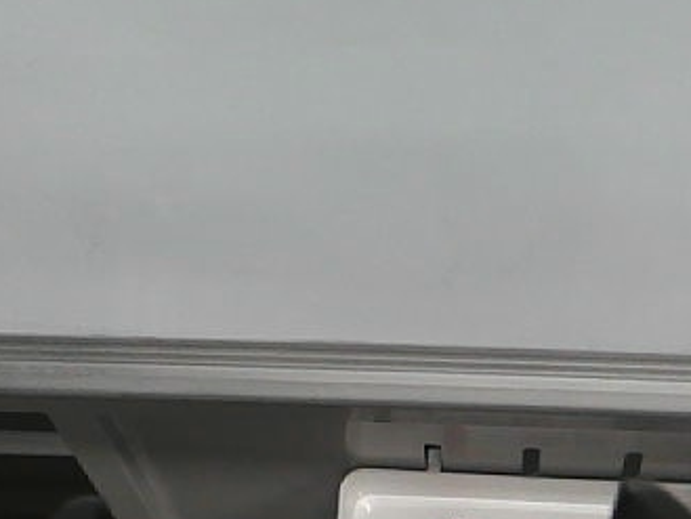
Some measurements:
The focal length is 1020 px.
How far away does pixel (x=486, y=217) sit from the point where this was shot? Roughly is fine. 28 centimetres.
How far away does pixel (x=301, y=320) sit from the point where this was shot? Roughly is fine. 30 centimetres.
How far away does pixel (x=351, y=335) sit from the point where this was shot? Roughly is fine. 30 centimetres.
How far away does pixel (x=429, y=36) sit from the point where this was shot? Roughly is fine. 27 centimetres.
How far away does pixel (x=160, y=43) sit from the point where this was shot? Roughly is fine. 28 centimetres.
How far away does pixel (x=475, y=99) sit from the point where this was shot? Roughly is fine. 27 centimetres.
